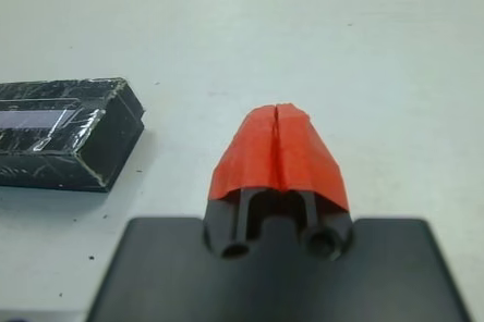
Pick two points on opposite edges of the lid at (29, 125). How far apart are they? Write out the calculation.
Actual span ~ 5.8 cm
Opposite edges: (29, 82), (29, 187)
Span in pixels = 187 - 82 = 105 px
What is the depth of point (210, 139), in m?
0.178
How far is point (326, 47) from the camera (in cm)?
22.6
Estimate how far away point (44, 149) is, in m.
0.142
